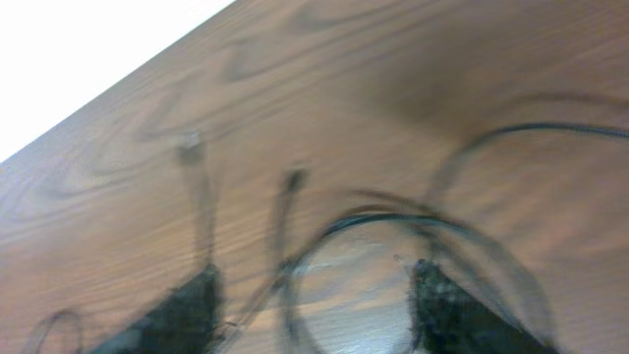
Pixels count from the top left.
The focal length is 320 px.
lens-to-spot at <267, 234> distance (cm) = 29.2
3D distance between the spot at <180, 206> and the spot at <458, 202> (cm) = 27.2
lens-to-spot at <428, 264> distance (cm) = 23.3
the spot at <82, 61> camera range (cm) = 38.8
